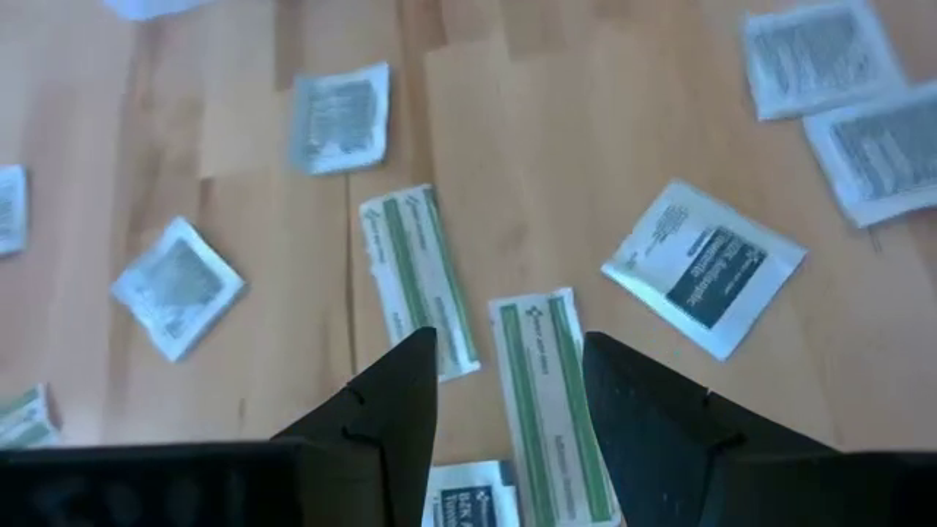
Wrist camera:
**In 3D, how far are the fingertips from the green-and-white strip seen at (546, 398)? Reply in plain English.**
The gap from the gripper tips to the green-and-white strip seen at (546, 398) is around 83 mm.

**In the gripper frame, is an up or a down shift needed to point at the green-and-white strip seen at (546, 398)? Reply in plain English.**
In the gripper's frame, pointing straight at the green-and-white strip seen at (546, 398) requires the gripper to move down.

